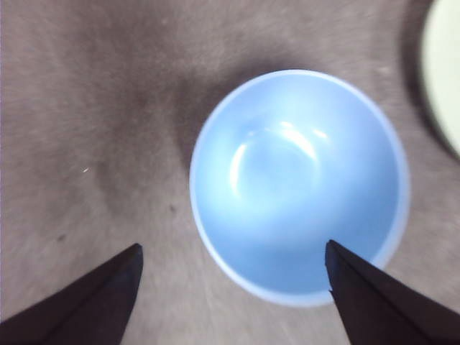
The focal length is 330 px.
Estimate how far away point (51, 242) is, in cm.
21.8
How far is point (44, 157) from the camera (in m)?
0.219
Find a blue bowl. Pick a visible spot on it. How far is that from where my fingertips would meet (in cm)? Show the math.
Where the fingertips would meet: pixel (238, 251), depth: about 12.3 cm
Blue bowl: pixel (298, 183), depth: about 24.5 cm
Ahead = object depth - fingertip depth = 24.5 - 12.3 = 12.2 cm
Right of the fingertips: about 4.6 cm
Down from the fingertips: about -2.2 cm
Total distance = sqrt(ahead^2 + right^2 + down^2) = sqrt(12.2^2 + 4.6^2 + (-2.2)^2) = 13.2 cm
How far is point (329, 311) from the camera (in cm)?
25.5
